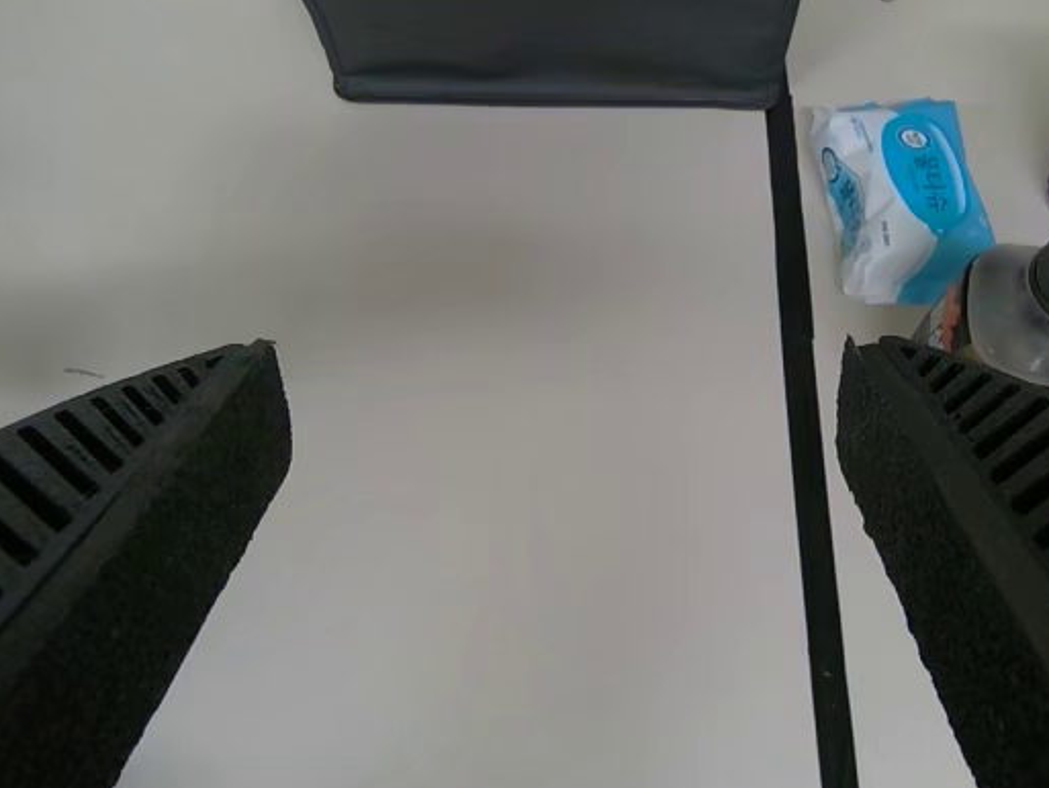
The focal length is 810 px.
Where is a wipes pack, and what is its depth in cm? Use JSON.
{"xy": [908, 213], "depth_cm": 44.8}
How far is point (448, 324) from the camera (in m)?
0.470
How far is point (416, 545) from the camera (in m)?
0.416
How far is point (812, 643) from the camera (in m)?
0.400
